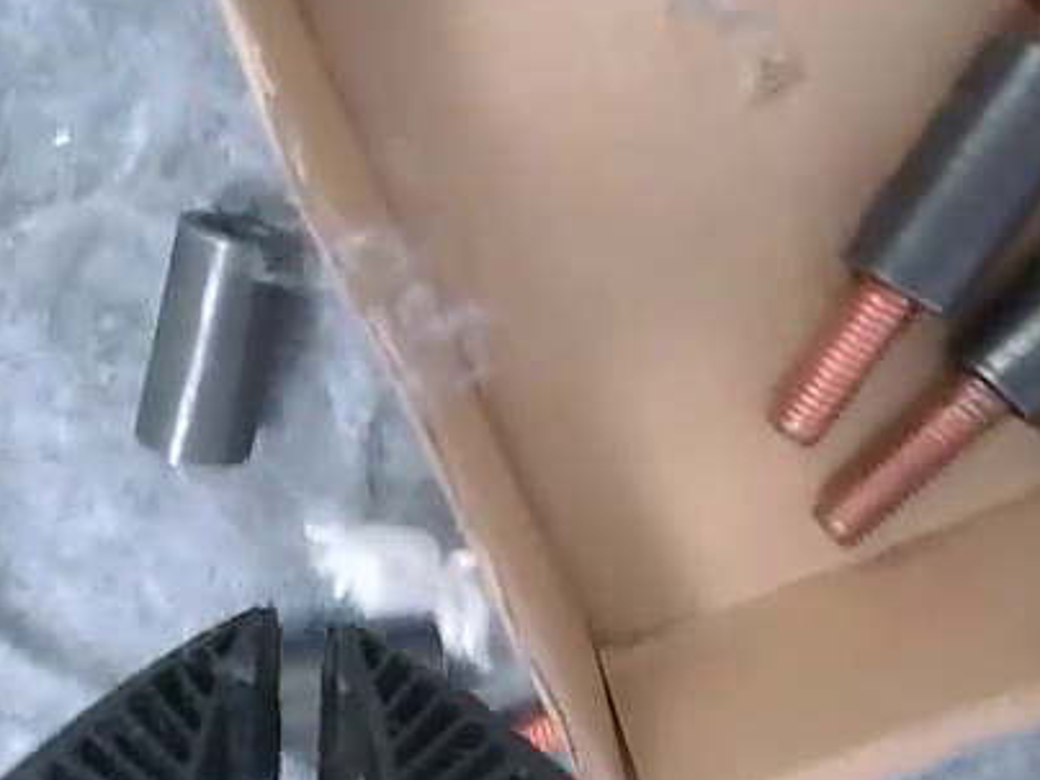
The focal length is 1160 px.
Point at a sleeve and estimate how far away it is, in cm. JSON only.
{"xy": [217, 338], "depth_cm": 16.5}
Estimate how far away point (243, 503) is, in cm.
18.2
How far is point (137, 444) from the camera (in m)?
0.179
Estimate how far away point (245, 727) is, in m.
0.110
